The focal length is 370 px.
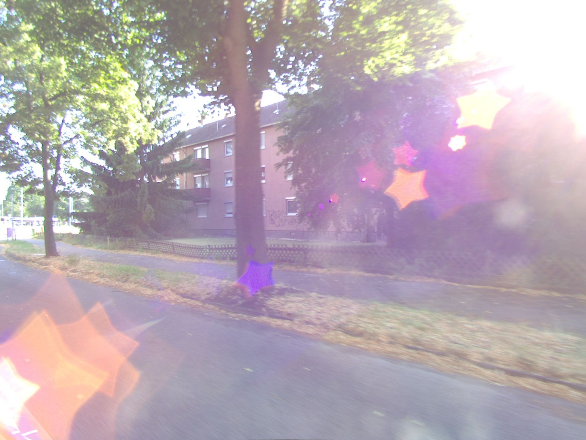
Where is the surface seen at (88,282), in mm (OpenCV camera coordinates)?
(-5731, 1694, 10161)

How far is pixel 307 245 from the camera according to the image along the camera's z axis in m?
11.0

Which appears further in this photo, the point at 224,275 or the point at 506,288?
the point at 224,275

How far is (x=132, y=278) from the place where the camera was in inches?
377

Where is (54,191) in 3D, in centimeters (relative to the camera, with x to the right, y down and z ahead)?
(-1033, -120, 1567)

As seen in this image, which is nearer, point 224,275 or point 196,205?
point 224,275

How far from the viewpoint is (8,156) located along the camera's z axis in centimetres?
1547

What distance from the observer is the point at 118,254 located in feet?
60.1

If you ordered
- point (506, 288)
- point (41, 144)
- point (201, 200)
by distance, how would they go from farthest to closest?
point (201, 200) → point (41, 144) → point (506, 288)

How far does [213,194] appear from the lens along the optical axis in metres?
34.9

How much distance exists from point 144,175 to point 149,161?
1792 millimetres

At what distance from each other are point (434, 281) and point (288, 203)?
69.1 ft

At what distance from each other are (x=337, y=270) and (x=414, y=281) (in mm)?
2257

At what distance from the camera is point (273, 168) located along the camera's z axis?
97.7ft

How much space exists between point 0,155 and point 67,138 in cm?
325

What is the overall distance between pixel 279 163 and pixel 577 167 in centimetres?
2277

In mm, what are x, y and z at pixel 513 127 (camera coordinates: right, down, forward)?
(5627, -2288, 9367)

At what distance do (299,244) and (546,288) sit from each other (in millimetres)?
6228

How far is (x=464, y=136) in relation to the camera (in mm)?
11514

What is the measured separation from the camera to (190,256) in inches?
596

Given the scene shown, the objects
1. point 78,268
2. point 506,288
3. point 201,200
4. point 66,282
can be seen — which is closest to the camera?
point 506,288

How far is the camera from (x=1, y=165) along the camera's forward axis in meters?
14.6

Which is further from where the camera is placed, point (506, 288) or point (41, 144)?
point (41, 144)
